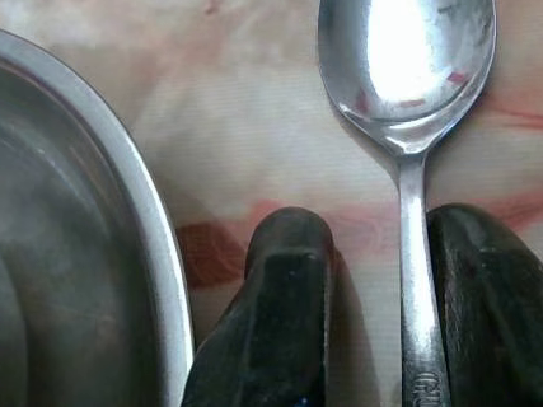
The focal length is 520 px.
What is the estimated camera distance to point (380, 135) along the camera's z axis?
0.374 feet

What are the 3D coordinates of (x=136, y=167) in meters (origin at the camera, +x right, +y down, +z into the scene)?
(-0.024, -0.007, 0.097)

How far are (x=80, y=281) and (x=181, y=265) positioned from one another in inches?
1.52

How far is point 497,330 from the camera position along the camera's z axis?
6.3 cm

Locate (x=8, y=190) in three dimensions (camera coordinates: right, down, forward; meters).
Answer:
(-0.061, -0.003, 0.125)

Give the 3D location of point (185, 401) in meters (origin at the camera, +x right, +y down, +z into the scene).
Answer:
(-0.010, 0.023, 0.060)

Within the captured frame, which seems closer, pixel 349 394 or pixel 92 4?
pixel 349 394

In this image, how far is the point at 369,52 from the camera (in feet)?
0.406

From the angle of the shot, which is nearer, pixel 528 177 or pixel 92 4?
pixel 528 177

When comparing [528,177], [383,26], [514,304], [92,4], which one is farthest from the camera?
[92,4]

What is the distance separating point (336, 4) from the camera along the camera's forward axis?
131 mm

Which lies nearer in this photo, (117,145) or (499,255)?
(499,255)

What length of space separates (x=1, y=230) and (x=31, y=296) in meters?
0.019

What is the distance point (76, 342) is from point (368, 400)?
59 millimetres

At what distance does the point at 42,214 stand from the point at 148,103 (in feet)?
0.118

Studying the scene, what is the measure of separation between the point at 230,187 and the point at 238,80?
2.8 centimetres

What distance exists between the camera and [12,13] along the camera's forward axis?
163mm

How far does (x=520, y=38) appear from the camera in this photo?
0.356 feet

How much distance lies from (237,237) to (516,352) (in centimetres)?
6.3

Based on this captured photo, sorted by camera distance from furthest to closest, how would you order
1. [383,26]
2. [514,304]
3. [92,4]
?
[92,4] > [383,26] > [514,304]

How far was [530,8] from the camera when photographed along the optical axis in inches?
4.33

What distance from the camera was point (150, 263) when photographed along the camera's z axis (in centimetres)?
8.4

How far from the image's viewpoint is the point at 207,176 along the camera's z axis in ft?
0.385
